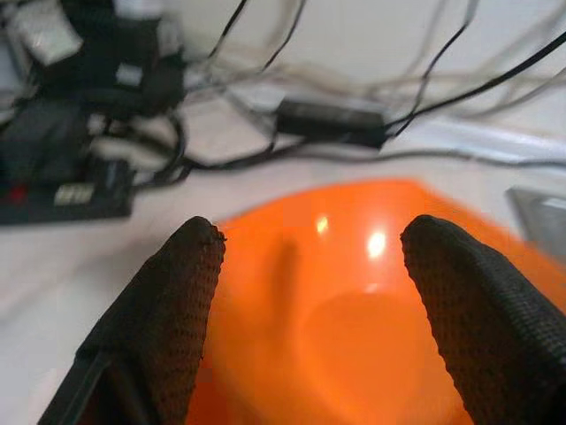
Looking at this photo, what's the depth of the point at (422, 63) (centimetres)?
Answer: About 43.5 centimetres.
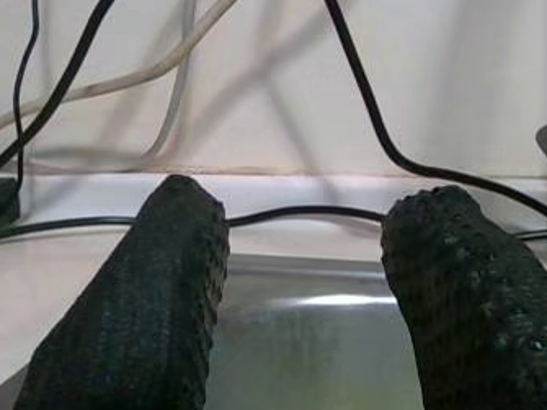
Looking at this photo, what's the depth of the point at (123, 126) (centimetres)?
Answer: About 47.2 centimetres.
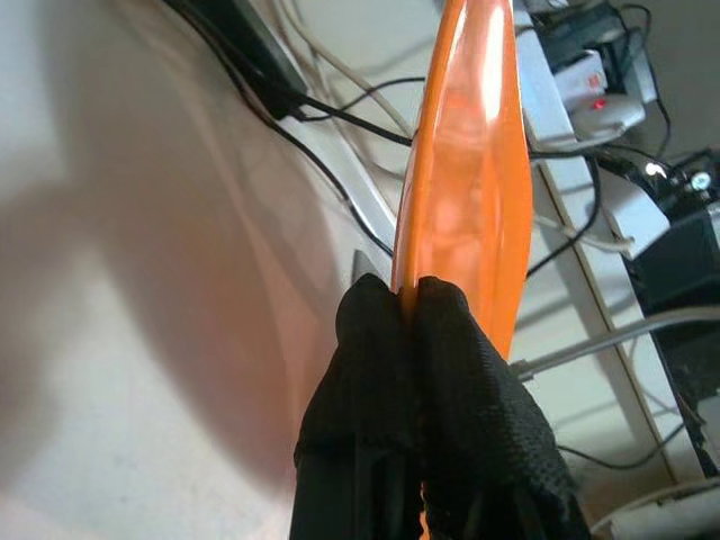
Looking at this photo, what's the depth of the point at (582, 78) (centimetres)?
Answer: About 47.7 centimetres.
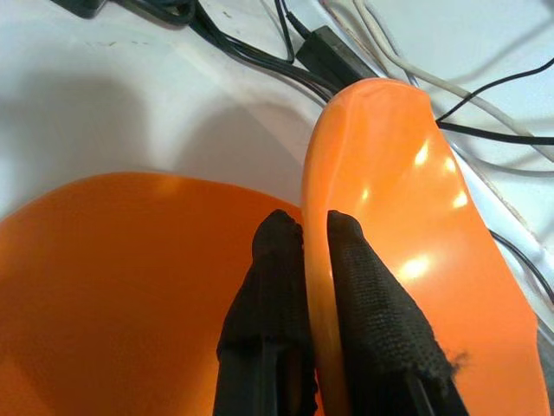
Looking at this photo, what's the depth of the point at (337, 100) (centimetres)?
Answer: About 10.0 centimetres.
